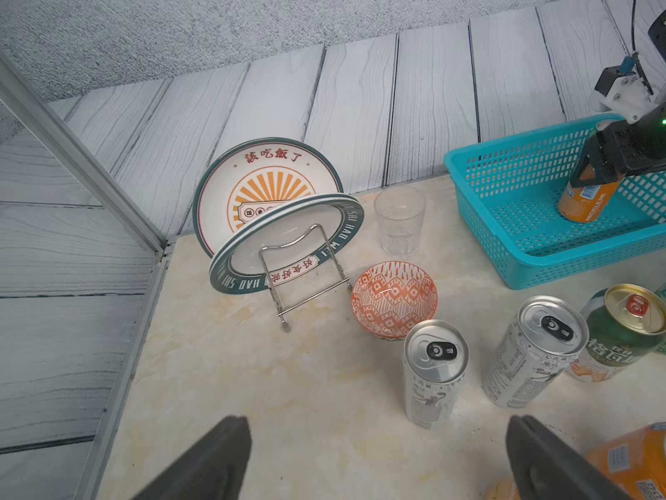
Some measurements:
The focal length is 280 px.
Need depth of the surface at <329, 469> from the camera. Roughly is fine. Tell me briefly.
The depth of the surface at <329, 469> is 12 inches.
Need depth of the surface at <154, 315> from the camera. Roughly is fine. Tell me briefly.
The depth of the surface at <154, 315> is 19 inches.
Need depth of the surface at <580, 395> from the camera. Roughly is fine. Tell me briefly.
The depth of the surface at <580, 395> is 11 inches.
